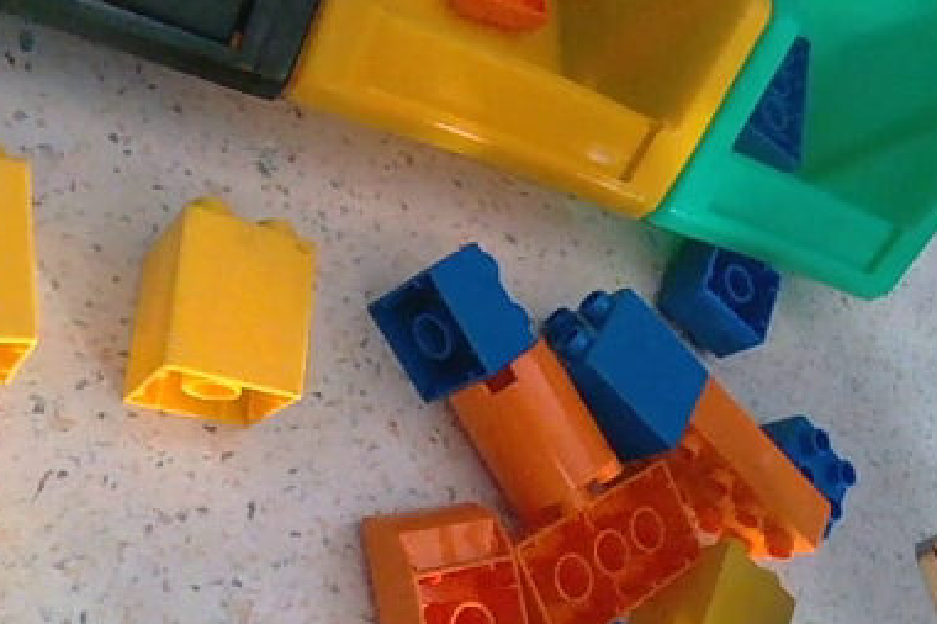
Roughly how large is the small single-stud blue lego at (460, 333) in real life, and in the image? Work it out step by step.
Real size ≈ 3.2 cm
Edges: (422, 271), (486, 376)
Size in the image = √((486 - 422)² + (376 - 271)²) = 123 px
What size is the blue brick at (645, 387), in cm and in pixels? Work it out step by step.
Real size ≈ 4.9 cm
Edges: (590, 294), (677, 440)
Size in the image = √((677 - 590)² + (440 - 294)²) = 170 px
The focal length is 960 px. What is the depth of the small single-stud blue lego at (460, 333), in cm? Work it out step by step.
Distance from the camera = focal length · real size / size in the image = 960 · 3.2 / 123 = 25.0 cm
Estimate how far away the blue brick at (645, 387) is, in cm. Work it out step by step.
Distance from the camera = focal length · real size / size in the image = 960 · 4.9 / 170 = 27.7 cm
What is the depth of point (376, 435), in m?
0.257
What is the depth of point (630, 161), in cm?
28.0
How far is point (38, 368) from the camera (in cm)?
21.3
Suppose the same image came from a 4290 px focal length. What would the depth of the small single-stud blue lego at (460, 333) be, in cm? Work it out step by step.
Distance from the camera = focal length · real size / size in the image = 4290 · 3.2 / 123 = 111.6 cm
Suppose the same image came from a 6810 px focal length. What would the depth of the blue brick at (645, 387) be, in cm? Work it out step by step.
Distance from the camera = focal length · real size / size in the image = 6810 · 4.9 / 170 = 196.3 cm
